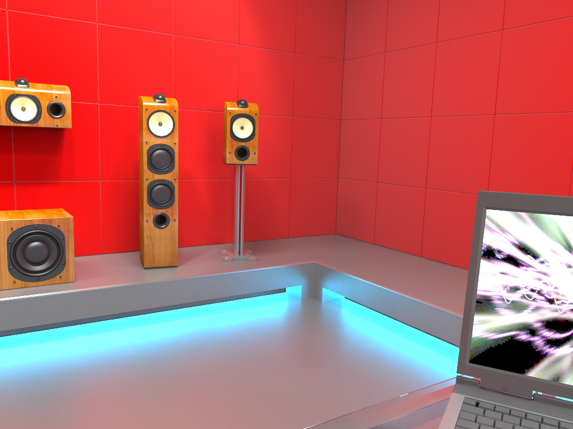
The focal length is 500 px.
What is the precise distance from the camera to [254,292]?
10.2 feet

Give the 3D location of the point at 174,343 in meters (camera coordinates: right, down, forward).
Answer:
(-0.57, 0.66, 2.54)

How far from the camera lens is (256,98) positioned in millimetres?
3817

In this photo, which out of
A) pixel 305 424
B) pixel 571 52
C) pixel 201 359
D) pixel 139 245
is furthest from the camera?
pixel 139 245

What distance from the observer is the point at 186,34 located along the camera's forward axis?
346 centimetres

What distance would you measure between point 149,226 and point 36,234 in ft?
2.07

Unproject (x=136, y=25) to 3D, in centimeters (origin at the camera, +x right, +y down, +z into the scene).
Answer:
(-99, -124, 327)

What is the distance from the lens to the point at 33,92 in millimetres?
2800

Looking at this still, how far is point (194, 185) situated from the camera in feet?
11.9

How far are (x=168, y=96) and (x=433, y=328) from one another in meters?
2.30

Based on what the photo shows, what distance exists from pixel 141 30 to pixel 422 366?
2.69m

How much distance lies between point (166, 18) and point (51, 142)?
113 cm

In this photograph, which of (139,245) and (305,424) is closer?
(305,424)

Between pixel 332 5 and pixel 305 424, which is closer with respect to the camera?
pixel 305 424

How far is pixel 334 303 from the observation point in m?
3.28

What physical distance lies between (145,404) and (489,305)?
1.63m

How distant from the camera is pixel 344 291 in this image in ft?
10.1

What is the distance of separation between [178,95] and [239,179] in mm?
787

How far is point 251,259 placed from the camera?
330 cm

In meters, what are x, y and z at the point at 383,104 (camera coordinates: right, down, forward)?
(0.75, -0.85, 3.84)

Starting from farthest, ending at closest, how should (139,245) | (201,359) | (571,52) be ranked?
(139,245) → (571,52) → (201,359)

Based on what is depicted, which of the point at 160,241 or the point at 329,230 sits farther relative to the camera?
the point at 329,230

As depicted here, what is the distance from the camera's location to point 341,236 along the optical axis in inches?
171
